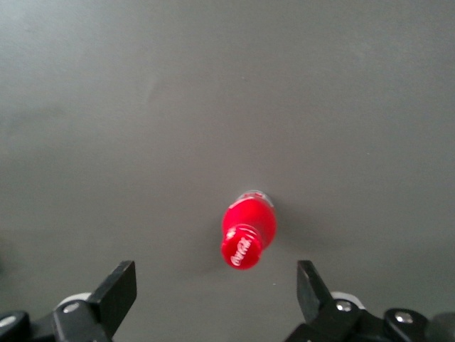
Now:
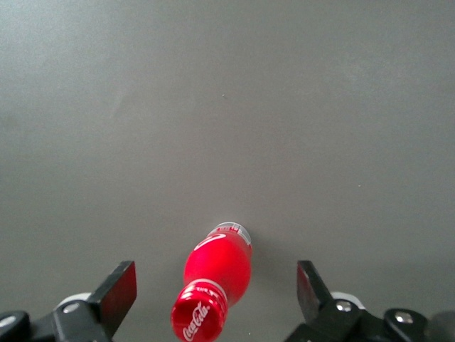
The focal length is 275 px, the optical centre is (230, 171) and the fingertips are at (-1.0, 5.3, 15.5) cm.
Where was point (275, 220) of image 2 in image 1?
[295, 187]
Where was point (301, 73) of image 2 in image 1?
[314, 53]
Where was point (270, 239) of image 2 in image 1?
[291, 203]
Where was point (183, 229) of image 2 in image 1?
[213, 198]
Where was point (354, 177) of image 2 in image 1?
[364, 146]
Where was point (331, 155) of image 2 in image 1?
[343, 127]
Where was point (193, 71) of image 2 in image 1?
[215, 57]
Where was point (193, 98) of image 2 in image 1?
[217, 82]
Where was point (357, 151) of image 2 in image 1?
[366, 123]
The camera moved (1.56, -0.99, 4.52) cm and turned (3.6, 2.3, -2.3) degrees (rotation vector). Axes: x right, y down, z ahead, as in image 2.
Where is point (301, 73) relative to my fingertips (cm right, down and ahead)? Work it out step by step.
Same point in image 1: (314, 53)
Lens distortion: small
Corrected for the turn = (314, 53) rotated by (-3.6, -2.3, 2.3) degrees = (304, 77)
Parallax in y = 77 - 73 = 4 px, too small to triangulate
Estimated depth ≈ 32.9 cm
Right of the camera = (x - centre x) * depth / focal length = (301 - 230) * 32.9 / 275 = 8.5 cm
Down from the camera = (y - centre y) * depth / focal length = (73 - 171) * 32.9 / 275 = -11.7 cm
From the fingertips = (right, down, depth) - fingertips = (8.5, -11.7, 32.9) - (-1.0, 5.3, 15.5) = (9.5, -17.0, 17.4) cm
Between the fingers? no
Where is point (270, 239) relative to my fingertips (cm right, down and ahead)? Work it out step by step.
Same point in image 1: (291, 203)
Lens distortion: small
Corrected for the turn = (291, 203) rotated by (-3.6, -2.3, 2.3) degrees = (278, 223)
Parallax in y = 223 - 239 = -16 px
Pixels from centre = 223 - 171 = 52 px
Depth = (focal length * move down - pixels from centre * move ahead) / parallax = (275 * (-0.99) - 52 * 4.52) / (-16) = (-272.25 - 235.04) / (-16) = -507.29 / (-16) = 31.7 cm
Right of the camera = (x - centre x) * depth / focal length = (270 - 230) * 31.7 / 275 = 4.6 cm
Down from the camera = (y - centre y) * depth / focal length = (239 - 171) * 31.7 / 275 = 7.8 cm
From the fingertips = (right, down, depth) - fingertips = (4.6, 7.8, 31.7) - (-1.0, 5.3, 15.5) = (5.6, 2.5, 16.2) cm
Between the fingers? no
